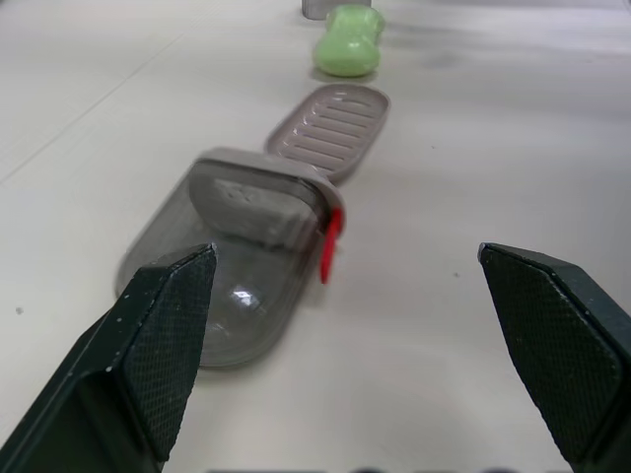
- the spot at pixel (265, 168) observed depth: 16.4 centimetres
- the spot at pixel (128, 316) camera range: 6.5 centimetres
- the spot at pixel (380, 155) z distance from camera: 24.3 centimetres
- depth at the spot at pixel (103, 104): 31.5 centimetres
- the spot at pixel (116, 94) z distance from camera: 32.7 centimetres
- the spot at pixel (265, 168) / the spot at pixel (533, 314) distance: 11.8 centimetres
